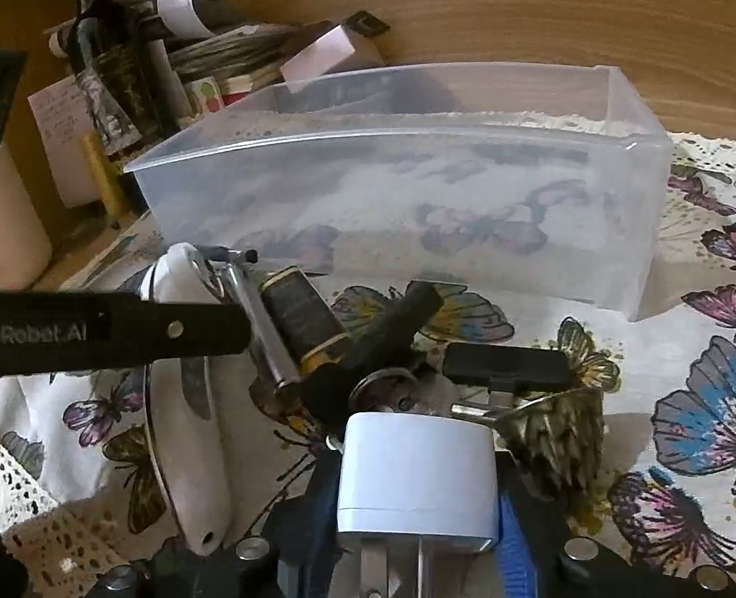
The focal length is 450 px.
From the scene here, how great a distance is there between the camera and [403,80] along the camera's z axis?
11.54 inches

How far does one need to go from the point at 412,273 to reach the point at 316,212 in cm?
5.1

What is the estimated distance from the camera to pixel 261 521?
0.398 ft

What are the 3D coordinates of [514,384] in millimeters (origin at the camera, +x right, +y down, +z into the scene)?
(50, 29, 144)

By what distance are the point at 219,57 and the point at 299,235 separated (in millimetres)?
247

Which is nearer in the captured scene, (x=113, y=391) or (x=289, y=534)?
(x=289, y=534)

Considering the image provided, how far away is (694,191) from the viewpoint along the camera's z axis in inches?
9.10

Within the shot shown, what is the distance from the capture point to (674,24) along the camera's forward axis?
0.874 feet

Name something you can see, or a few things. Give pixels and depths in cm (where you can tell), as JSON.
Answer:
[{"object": "pale cylinder", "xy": [6, 218]}, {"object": "clear plastic box", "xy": [410, 196]}, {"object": "white plug adapter", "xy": [417, 478], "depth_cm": 8.7}, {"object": "black stick", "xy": [381, 334], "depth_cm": 15.6}, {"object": "wooden wall", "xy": [569, 1], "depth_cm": 30.1}, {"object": "brass bell", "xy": [562, 427], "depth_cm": 10.4}]

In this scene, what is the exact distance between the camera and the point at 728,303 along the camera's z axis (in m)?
0.153

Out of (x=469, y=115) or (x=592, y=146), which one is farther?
(x=469, y=115)

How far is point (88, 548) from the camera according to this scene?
0.120m

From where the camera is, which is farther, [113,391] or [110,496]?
[113,391]

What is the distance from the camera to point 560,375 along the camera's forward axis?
142 millimetres

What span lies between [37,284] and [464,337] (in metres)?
0.420

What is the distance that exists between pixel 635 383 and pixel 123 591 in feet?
0.528

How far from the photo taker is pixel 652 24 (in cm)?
27.7

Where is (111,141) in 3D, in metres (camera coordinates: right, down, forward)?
(-0.231, -0.147, 0.336)
